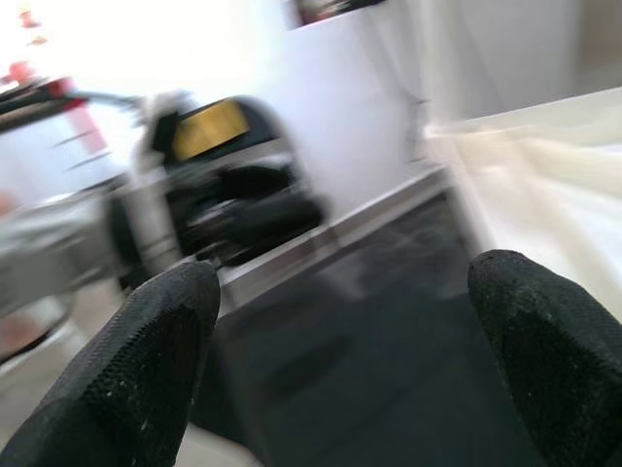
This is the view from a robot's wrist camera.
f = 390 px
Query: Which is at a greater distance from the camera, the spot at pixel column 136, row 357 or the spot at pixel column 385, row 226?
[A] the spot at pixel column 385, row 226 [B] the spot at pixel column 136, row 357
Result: [A]
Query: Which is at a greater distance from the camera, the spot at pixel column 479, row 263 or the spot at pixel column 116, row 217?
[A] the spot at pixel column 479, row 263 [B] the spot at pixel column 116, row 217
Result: [B]
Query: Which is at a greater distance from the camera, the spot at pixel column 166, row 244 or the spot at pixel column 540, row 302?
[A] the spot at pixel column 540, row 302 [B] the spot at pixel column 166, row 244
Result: [B]
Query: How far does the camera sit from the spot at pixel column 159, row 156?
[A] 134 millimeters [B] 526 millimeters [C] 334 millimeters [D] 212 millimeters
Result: [D]
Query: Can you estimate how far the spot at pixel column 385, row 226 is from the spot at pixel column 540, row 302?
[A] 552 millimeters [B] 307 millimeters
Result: [B]
